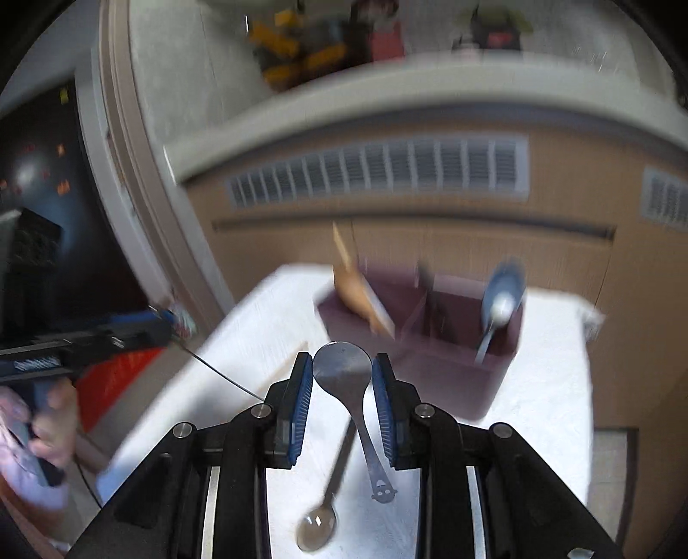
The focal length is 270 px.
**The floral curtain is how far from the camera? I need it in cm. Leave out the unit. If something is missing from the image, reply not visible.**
not visible

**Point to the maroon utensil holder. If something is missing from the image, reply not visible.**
(447, 370)

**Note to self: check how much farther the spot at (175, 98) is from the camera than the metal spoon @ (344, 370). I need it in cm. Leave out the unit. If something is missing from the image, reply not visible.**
38.1

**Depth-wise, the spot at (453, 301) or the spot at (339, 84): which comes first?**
spot at (453, 301)

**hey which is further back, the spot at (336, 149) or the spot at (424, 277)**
spot at (336, 149)

